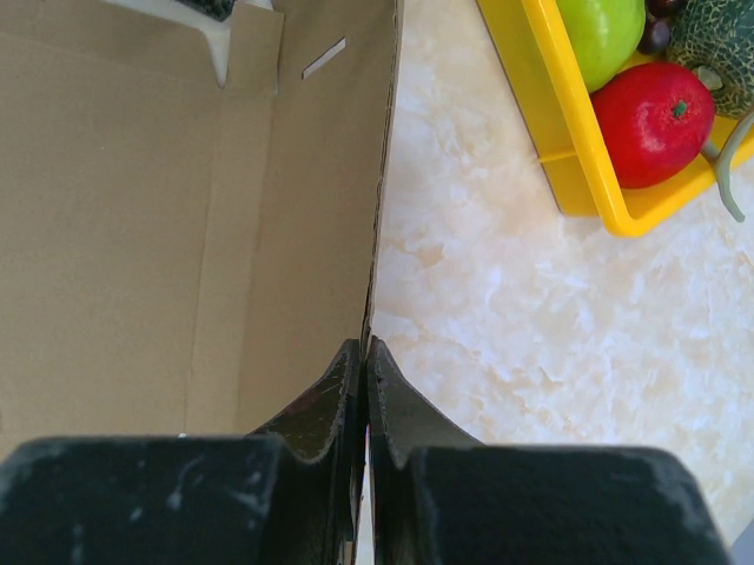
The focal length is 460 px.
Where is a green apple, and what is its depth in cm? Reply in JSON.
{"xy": [606, 28], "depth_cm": 25.2}
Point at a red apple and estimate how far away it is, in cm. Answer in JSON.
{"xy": [655, 111], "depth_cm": 26.7}
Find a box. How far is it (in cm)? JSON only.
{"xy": [190, 223], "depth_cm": 24.7}
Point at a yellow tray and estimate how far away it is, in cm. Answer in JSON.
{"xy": [527, 28], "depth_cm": 26.2}
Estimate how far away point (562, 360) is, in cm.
34.9
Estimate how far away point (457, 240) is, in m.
0.308
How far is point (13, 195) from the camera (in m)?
0.220
